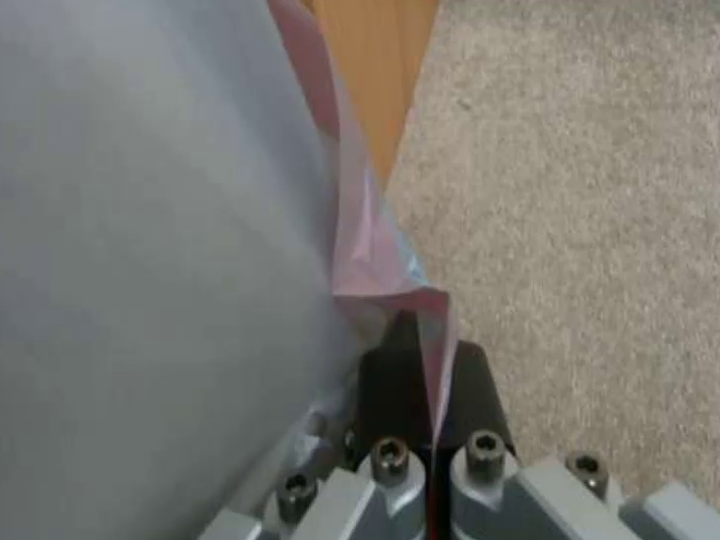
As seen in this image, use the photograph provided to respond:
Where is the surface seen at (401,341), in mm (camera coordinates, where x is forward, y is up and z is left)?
(129, -15, -11)

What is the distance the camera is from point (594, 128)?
1.332ft

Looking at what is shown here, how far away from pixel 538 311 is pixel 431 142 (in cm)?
16.2

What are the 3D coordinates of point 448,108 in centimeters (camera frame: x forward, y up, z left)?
(45.4, 11.5, -8.4)

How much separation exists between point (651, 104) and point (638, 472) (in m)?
0.26

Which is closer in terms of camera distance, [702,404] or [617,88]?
[702,404]

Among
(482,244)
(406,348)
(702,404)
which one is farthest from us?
(482,244)

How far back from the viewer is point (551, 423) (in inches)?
11.44

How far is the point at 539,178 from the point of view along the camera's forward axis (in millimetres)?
389

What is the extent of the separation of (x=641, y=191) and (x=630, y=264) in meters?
0.06

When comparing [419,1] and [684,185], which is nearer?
[684,185]

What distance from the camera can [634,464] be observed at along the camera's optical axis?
0.27 m

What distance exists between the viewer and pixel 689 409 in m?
0.28

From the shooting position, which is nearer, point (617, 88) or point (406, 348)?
point (406, 348)

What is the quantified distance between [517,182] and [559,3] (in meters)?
0.21

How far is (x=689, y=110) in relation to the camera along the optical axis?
0.40m

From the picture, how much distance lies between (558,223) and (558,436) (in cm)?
13.3

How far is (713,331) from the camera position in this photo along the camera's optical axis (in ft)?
0.98

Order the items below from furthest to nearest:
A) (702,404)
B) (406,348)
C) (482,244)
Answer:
(482,244) → (702,404) → (406,348)

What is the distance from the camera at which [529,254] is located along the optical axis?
0.36 meters

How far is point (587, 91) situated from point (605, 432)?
0.25 metres

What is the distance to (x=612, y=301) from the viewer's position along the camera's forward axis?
0.32 metres

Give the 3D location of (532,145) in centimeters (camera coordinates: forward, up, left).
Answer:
(40.9, 8.1, -15.0)
